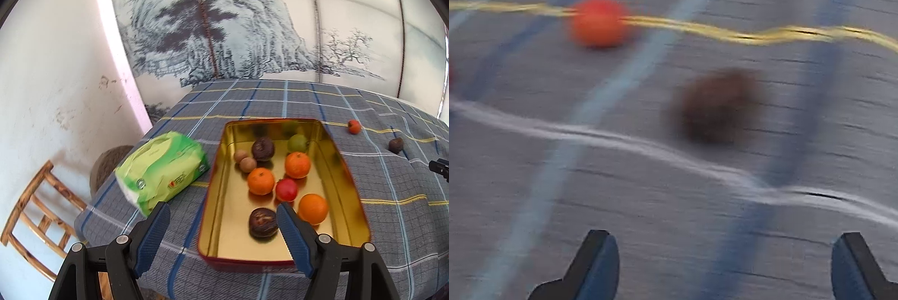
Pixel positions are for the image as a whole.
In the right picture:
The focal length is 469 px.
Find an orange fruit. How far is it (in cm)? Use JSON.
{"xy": [599, 20], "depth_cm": 27.9}
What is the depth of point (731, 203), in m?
0.196
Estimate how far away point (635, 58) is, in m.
0.281
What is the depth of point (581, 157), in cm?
22.6
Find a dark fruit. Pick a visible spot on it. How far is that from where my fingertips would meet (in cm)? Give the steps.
Where the fingertips would meet: at (726, 246), depth ≈ 12.9 cm
Dark fruit: at (716, 105), depth ≈ 20.8 cm
Forward = object depth - fingertip depth = 20.8 - 12.9 = 7.9 cm
Right of the fingertips ≈ -0.3 cm
Down from the fingertips ≈ -4.2 cm
Straight-line distance = sqrt(forward^2 + right^2 + down^2) = sqrt(7.9^2 + (-0.3)^2 + (-4.2)^2) = 9.0 cm
